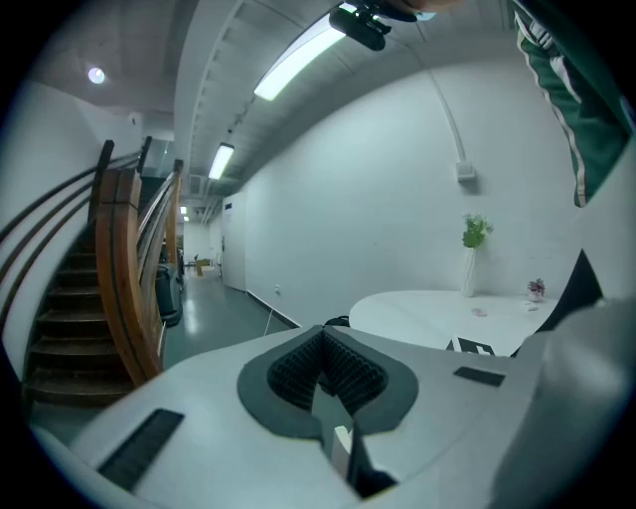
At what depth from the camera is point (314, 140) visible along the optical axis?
1.262 meters

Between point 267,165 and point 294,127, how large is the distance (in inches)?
27.03

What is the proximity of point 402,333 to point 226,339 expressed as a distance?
168.0 centimetres

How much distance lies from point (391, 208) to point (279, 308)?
1679mm

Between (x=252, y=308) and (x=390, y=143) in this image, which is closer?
(x=390, y=143)

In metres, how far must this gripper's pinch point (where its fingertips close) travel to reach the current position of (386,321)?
0.374

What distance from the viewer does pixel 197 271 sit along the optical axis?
3932mm

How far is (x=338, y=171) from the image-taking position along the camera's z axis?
1.093 meters

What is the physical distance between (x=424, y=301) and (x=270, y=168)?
221.7cm

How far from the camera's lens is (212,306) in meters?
1.997

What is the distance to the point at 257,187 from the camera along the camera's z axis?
2167 mm

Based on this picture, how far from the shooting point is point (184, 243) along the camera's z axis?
371.9 cm

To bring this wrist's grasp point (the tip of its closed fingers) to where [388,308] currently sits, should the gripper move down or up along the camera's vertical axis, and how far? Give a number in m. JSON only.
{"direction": "down", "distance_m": 0.148}

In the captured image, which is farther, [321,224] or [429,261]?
[321,224]

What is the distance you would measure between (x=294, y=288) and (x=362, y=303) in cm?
111.5

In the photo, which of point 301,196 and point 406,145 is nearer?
point 406,145

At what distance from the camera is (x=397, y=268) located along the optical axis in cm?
82.5

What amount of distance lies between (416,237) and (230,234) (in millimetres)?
3274

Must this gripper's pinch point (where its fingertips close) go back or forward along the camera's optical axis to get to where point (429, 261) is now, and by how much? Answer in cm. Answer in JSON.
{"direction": "forward", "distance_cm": 58.5}

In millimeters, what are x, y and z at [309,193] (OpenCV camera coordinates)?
(-100, -540, 1334)

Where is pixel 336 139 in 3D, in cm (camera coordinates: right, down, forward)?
(13.4, -93.9, 108.5)

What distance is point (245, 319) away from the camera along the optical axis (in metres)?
1.750

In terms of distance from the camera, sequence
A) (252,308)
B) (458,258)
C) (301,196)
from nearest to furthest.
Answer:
1. (458,258)
2. (301,196)
3. (252,308)

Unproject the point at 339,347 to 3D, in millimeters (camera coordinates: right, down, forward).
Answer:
(12, 60, 84)

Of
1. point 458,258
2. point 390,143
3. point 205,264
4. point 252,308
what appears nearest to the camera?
point 458,258

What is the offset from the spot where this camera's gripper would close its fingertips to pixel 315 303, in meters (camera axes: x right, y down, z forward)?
(-0.053, 0.424, 1.222)

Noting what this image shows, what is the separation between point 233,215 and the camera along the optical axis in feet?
9.233
